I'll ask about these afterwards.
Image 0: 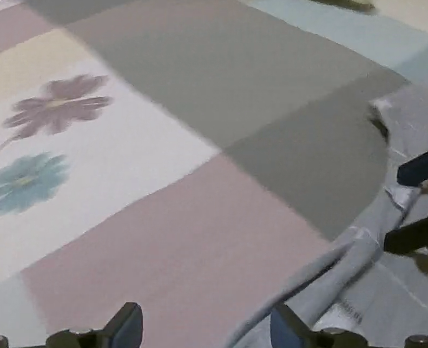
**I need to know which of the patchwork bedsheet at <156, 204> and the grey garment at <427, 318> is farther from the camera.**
patchwork bedsheet

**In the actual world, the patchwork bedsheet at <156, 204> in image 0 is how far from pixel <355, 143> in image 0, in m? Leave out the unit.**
0.17

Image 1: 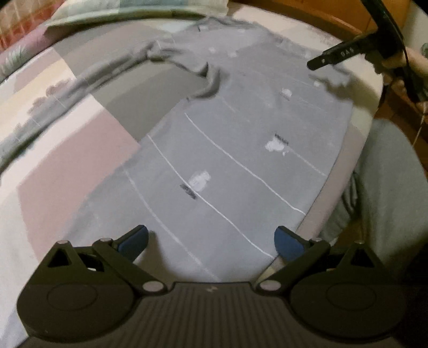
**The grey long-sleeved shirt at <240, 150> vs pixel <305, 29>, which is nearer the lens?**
grey long-sleeved shirt at <240, 150>

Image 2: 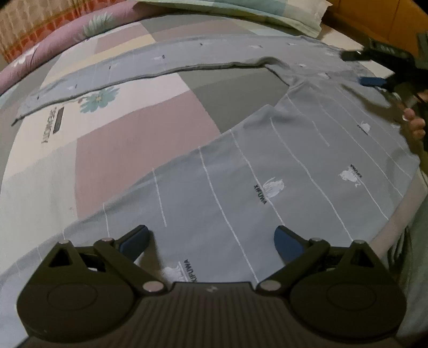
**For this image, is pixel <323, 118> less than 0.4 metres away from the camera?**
yes

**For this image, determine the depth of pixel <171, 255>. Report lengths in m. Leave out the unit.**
0.14

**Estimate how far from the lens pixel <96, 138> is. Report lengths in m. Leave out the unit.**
0.22

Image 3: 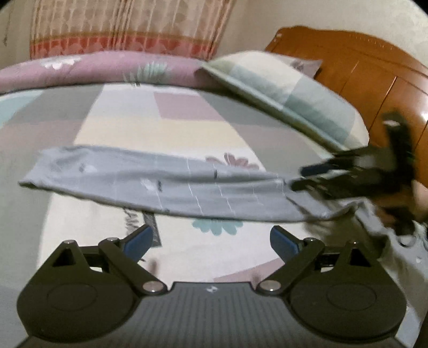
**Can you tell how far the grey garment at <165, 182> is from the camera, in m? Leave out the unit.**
0.27

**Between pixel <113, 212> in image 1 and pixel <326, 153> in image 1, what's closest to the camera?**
pixel <113, 212> in image 1

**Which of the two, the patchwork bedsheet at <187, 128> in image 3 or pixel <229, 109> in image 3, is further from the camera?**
pixel <229, 109> in image 3

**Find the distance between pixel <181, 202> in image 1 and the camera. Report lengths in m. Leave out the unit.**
0.17

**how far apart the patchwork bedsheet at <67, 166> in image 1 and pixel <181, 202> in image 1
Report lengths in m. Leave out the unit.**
0.15

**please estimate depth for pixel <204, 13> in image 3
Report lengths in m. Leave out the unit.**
1.63

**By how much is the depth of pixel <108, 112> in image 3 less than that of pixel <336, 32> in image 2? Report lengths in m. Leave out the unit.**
0.10

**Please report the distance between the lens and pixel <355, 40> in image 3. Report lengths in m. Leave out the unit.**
0.74

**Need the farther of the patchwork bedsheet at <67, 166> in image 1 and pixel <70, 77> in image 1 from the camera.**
pixel <70, 77> in image 1

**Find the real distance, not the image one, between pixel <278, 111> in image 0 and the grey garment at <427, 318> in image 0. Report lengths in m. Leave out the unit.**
0.21

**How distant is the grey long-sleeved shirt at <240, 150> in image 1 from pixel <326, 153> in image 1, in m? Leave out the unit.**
0.10

